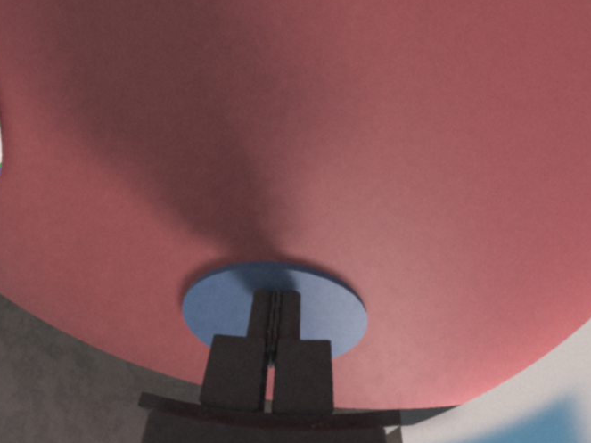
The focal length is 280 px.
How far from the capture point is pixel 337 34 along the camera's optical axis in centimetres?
6.3

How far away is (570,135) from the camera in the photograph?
71mm

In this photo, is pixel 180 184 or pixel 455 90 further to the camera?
pixel 180 184

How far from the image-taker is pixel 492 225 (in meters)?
0.100

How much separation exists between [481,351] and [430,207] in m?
0.179

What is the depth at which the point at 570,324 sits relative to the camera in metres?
0.175

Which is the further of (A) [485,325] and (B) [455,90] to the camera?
(A) [485,325]

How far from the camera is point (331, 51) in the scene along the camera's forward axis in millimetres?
66

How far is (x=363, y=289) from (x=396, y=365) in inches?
4.26

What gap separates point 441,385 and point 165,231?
294 mm

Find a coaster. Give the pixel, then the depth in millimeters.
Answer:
(235, 287), 120 millimeters

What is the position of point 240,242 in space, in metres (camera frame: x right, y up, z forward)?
(-0.022, -0.008, 0.109)

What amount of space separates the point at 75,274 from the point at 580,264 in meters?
0.336

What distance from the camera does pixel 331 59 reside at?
0.222 ft

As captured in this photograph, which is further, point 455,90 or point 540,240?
point 540,240

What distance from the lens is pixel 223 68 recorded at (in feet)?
0.228

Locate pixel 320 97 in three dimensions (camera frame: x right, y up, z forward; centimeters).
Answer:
(0.7, 3.6, 7.5)

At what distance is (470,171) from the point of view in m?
0.086
